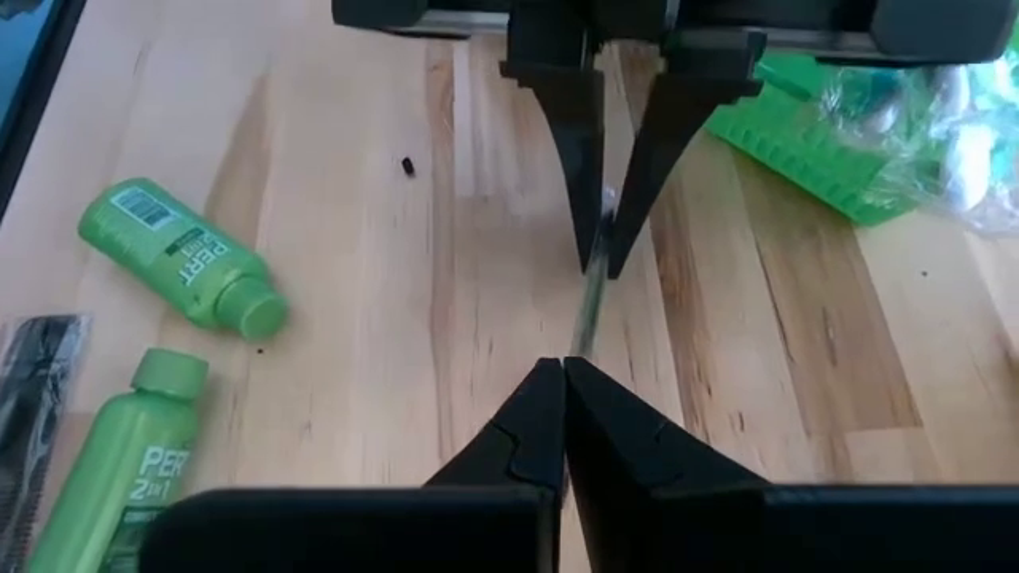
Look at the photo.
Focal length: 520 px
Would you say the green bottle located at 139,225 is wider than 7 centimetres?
no

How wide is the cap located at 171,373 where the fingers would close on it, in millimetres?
16

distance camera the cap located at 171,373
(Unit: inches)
7.5

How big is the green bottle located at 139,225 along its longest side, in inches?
3.9

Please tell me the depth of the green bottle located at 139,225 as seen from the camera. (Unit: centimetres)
21.7

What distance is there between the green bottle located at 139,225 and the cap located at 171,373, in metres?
0.071

